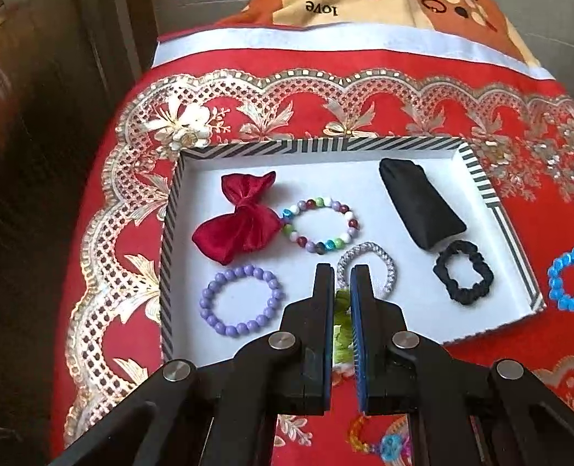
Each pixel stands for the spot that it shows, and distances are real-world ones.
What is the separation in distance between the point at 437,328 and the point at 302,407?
0.243 metres

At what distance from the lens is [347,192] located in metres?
0.349

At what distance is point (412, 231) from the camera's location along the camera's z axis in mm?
312

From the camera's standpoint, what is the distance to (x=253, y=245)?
0.293 m

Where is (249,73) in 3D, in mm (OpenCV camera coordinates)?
(-54, -209, 412)

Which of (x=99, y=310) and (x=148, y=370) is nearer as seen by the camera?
(x=148, y=370)

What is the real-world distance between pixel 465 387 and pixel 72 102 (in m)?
0.627

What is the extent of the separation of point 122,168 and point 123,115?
0.090 meters

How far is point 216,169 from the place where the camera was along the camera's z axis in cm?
36.0

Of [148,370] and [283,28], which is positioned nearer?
[148,370]

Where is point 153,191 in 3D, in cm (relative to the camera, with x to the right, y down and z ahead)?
(-14.9, -4.3, 35.3)

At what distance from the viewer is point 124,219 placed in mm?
333

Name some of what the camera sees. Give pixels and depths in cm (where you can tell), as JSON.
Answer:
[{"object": "black pouch", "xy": [421, 202], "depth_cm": 30.8}, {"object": "red bow", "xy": [240, 221], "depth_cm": 30.6}, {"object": "black scrunchie", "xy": [463, 279], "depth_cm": 29.6}, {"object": "purple bracelet", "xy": [241, 300]}, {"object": "mixed-colour bead strand", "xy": [354, 227]}, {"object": "silver bracelet", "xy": [369, 267]}]

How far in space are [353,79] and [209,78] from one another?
0.194 m

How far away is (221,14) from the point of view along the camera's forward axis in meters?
0.669

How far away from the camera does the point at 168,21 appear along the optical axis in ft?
2.199

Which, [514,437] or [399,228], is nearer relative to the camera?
[514,437]

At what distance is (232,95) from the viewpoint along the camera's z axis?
40.5cm
